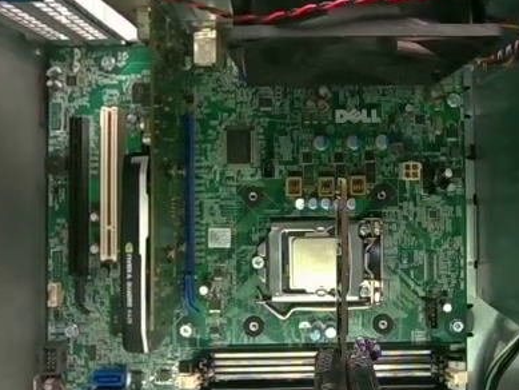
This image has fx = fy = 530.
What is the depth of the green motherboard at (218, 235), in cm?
30.9
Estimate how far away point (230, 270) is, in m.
0.307
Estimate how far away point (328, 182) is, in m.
0.305
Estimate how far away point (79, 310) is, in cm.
30.3
